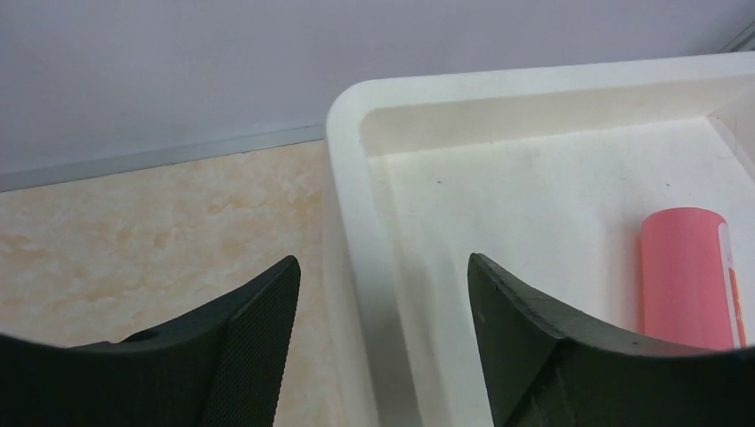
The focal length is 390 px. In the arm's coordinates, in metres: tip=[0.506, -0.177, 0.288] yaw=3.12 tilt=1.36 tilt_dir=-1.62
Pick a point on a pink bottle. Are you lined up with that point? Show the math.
Pink bottle: at (690, 297)
Where the gripper would land if it went straight down: (383, 263)
Offset right in the image ≈ 0.126 m
Offset up in the image ≈ -0.010 m
Image right, in the arm's axes = (cos(yaw), sin(yaw)) = (cos(3.12), sin(3.12)) = (-1.000, 0.022)
Image up, in the arm's axes = (-sin(yaw), cos(yaw)) = (-0.022, -1.000)
Move = offset right · image right + offset up · image up = 0.126 · (-1.000, 0.022) + (-0.010) · (-0.022, -1.000) = (-0.126, 0.013) m
Target = tip + move = (0.506, -0.177) + (-0.126, 0.013) = (0.380, -0.164) m
Distance to move = √((-0.126)² + 0.013²) = 0.127 m
Lined up (within 0.02 m)? 0.127 ≥ 0.02, so no
